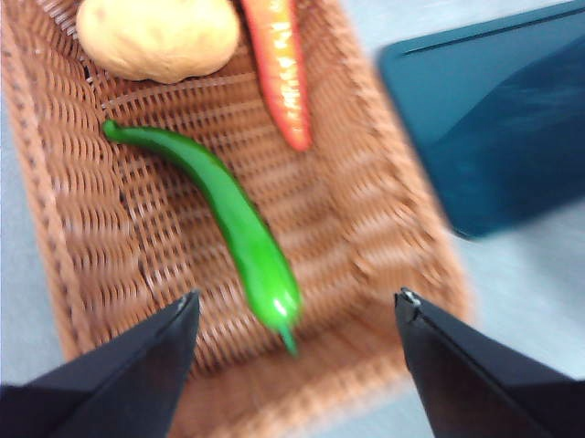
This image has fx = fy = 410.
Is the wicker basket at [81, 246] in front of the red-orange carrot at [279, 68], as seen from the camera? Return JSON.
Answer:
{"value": true}
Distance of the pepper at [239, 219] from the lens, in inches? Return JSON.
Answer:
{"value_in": 9.1}
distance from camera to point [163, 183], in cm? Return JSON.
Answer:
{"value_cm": 26.1}
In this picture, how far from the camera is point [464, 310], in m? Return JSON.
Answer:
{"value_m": 0.219}
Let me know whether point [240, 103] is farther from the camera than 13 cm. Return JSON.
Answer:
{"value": true}
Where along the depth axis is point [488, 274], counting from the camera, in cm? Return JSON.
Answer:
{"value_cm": 29.2}
